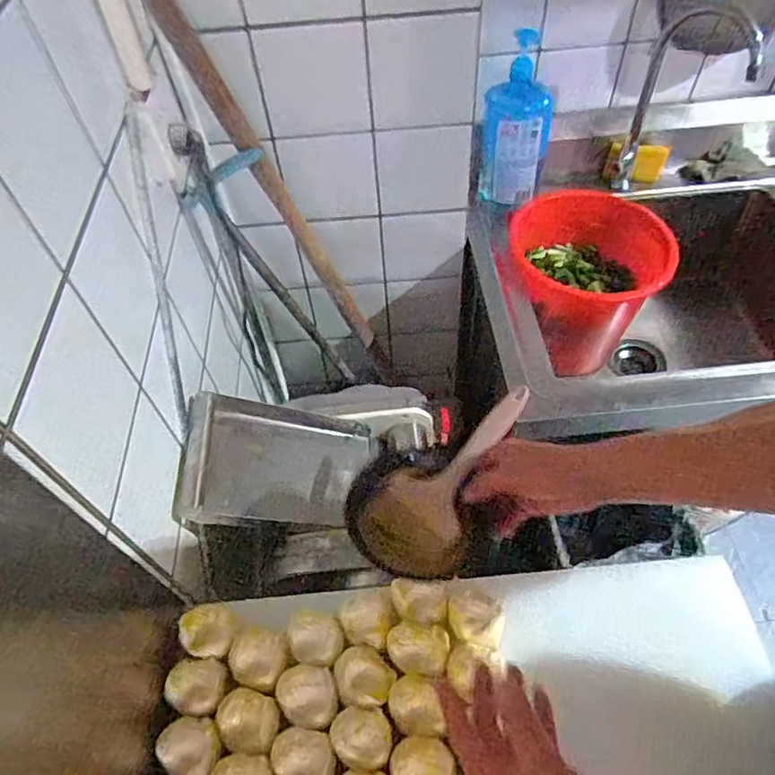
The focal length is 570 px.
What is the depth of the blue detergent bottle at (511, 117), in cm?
96.2
